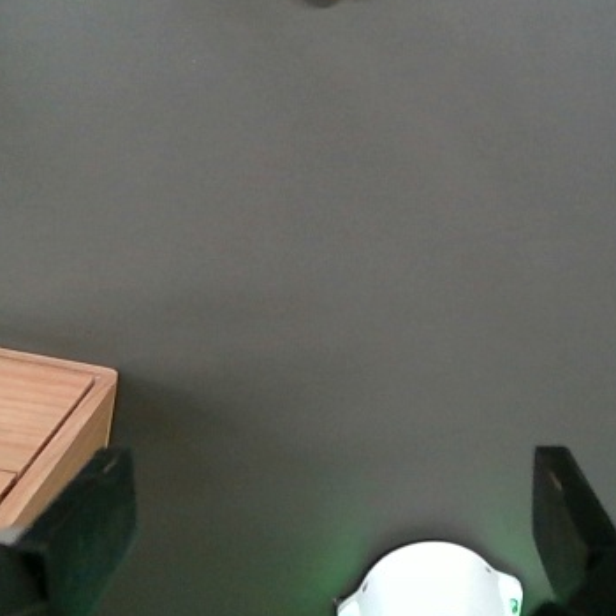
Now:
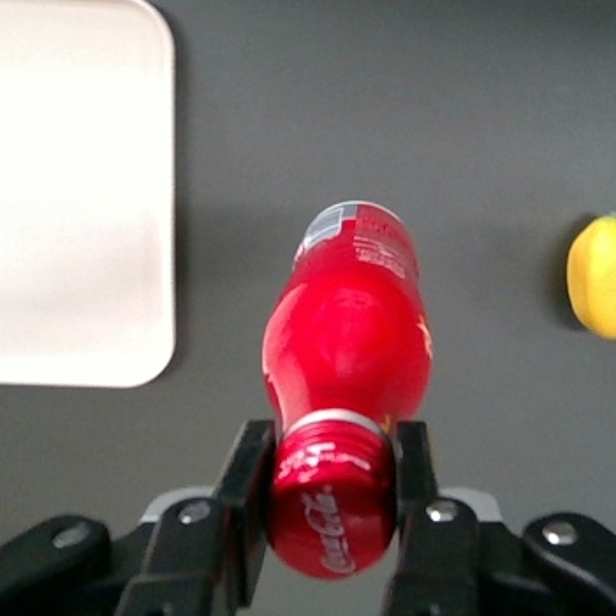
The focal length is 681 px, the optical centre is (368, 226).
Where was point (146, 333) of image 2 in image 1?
out of view
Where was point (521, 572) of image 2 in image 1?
on the gripper
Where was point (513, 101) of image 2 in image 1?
out of view
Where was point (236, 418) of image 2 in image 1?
[40, 149]
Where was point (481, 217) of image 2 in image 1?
out of view
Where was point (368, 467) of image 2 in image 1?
moved
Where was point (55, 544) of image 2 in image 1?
on the gripper
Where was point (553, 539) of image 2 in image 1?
on the gripper
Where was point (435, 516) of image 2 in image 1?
on the gripper
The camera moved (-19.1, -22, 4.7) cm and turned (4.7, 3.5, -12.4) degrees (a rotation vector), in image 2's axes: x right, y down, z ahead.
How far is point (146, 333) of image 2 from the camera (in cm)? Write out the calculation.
Match in image 1: out of view, so can't triangulate
Depth ≈ 48.1 cm
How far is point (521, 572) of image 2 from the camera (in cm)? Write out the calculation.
Match in image 1: it moves with the camera, so can't triangulate
Depth ≈ 10.0 cm
